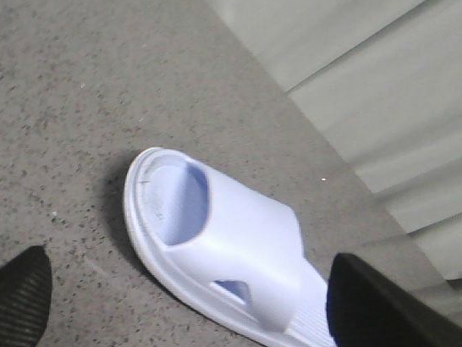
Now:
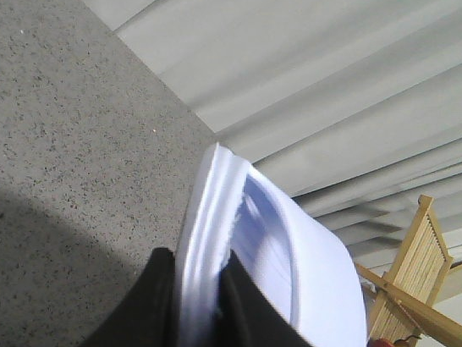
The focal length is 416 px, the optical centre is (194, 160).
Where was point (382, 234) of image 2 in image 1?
out of view
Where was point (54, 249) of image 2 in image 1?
hidden
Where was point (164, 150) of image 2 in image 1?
[332, 198]
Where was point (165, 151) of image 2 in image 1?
[333, 200]
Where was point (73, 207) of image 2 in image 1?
hidden
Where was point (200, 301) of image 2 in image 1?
moved
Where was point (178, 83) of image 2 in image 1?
[339, 141]
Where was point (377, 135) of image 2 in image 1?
out of view
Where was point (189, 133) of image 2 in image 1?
[351, 188]
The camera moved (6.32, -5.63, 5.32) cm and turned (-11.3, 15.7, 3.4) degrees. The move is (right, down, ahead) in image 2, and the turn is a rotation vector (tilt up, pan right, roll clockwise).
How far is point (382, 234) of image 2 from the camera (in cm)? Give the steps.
In image 1: out of view, so can't triangulate
Depth by eye ≈ 114.8 cm
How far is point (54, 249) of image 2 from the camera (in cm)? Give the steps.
In image 1: hidden, so can't triangulate
Depth by eye ≈ 31.3 cm
